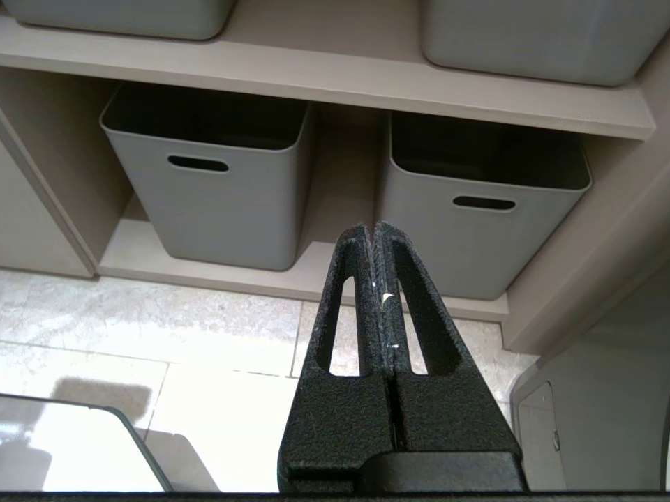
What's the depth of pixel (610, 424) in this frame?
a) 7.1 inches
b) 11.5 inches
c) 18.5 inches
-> c
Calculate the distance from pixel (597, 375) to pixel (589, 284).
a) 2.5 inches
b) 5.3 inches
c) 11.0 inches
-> b
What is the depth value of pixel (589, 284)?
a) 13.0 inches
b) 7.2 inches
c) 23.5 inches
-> c
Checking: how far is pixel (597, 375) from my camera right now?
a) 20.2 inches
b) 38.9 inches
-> a
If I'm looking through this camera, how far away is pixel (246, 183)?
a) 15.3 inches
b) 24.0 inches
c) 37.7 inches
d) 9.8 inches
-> b
